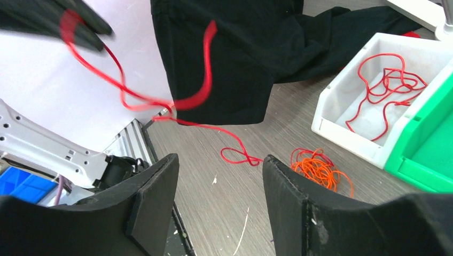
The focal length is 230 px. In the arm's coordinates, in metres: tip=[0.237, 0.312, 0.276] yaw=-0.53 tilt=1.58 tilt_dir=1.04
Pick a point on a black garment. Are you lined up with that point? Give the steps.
Black garment: at (275, 45)
Where the gripper would land if lowered straight down: (307, 248)
Offset right in the image ≈ 0.044 m (as if seen from straight overhead; perspective puts the point's pixel left of the landing spot)
Offset up in the image ≈ 0.314 m
Image right, in the arm's axes = (cos(yaw), sin(yaw)) = (cos(-0.53), sin(-0.53)) = (0.863, -0.506)
Image up, in the arm's axes = (-sin(yaw), cos(yaw)) = (0.506, 0.863)
Move = offset right * image right + offset up * image up = 0.044 * (0.863, -0.506) + 0.314 * (0.506, 0.863) = (0.197, 0.249) m
Target = tip + move = (0.237, 0.312) + (0.197, 0.249) = (0.434, 0.561) m
Length of the move = sqrt(0.197^2 + 0.249^2) = 0.318 m
Lined up (within 0.02 m)? 0.318 >= 0.02, so no
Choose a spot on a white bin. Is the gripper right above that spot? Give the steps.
White bin: at (427, 54)
Where the gripper would land if lowered straight down: (307, 248)
Offset right in the image ≈ 0.235 m
Offset up in the image ≈ 0.208 m
Image right, in the arm's axes = (cos(yaw), sin(yaw)) = (cos(-0.53), sin(-0.53)) = (0.863, -0.506)
Image up, in the arm's axes = (-sin(yaw), cos(yaw)) = (0.506, 0.863)
Move = offset right * image right + offset up * image up = 0.235 * (0.863, -0.506) + 0.208 * (0.506, 0.863) = (0.308, 0.061) m
Target = tip + move = (0.237, 0.312) + (0.308, 0.061) = (0.545, 0.373) m
Length of the move = sqrt(0.308^2 + 0.061^2) = 0.314 m
Lined up (within 0.02 m)? 0.314 >= 0.02, so no
